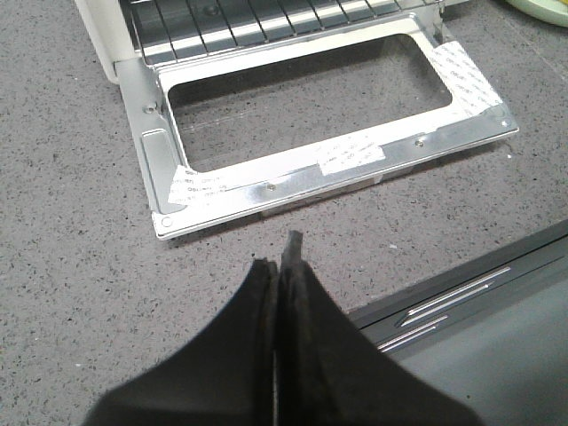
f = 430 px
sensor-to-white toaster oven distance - 38.6 centimetres
